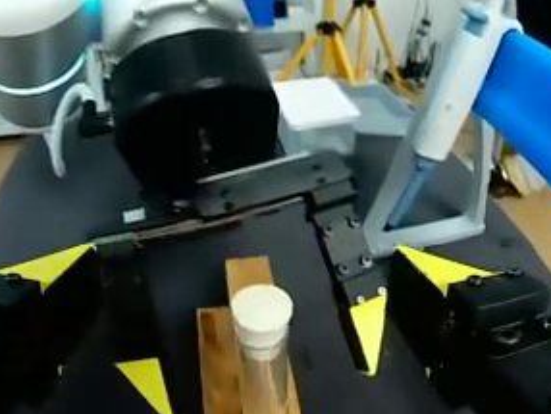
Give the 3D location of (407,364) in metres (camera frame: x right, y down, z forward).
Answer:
(0.120, 0.151, 0.343)

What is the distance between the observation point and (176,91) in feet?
0.421

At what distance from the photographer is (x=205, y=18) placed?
0.649 ft

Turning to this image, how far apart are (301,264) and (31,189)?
393 millimetres

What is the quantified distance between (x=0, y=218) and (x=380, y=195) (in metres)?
0.481

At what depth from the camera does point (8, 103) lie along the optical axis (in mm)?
272

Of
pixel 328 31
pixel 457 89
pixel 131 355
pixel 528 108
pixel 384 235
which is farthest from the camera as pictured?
pixel 328 31

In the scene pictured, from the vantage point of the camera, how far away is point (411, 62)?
8.213ft

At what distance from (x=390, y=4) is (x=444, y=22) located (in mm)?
473

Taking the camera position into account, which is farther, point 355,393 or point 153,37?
point 355,393

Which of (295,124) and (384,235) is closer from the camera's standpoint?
(384,235)

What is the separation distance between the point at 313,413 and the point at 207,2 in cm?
31.8

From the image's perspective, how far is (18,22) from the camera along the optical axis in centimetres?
20.4

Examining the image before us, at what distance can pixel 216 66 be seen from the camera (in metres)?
0.134

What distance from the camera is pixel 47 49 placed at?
238 mm

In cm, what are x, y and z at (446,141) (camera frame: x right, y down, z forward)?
(13.0, -4.4, 28.8)

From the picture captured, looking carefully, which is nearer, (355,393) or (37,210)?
(355,393)

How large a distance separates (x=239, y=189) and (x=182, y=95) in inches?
2.60

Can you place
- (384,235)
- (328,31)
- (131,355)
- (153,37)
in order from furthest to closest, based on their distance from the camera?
(328,31)
(384,235)
(153,37)
(131,355)

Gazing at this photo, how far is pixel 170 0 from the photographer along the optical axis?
0.189 metres

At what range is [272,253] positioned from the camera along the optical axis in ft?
1.479

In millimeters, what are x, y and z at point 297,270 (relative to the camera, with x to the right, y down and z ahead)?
(24, 69, 433)
